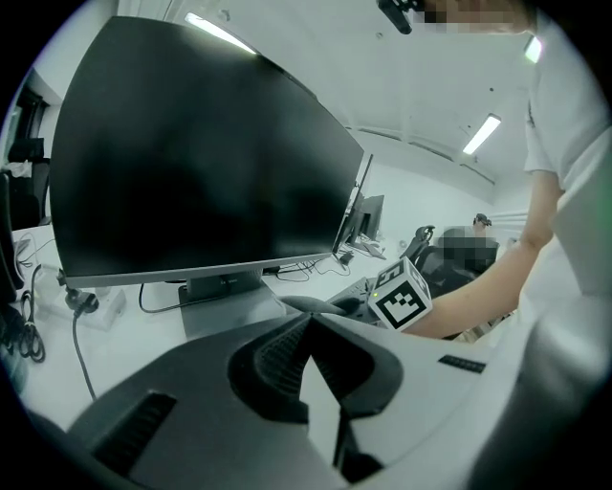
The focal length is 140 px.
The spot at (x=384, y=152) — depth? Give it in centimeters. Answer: Around 332 centimeters
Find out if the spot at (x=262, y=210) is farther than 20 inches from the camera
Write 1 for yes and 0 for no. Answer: 0
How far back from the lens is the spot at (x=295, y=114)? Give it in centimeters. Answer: Around 18 centimeters
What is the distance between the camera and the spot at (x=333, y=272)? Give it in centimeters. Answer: Around 61 centimeters
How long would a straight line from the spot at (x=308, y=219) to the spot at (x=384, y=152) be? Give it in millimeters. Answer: Around 4414 millimeters
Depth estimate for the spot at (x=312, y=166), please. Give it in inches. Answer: Around 10 inches
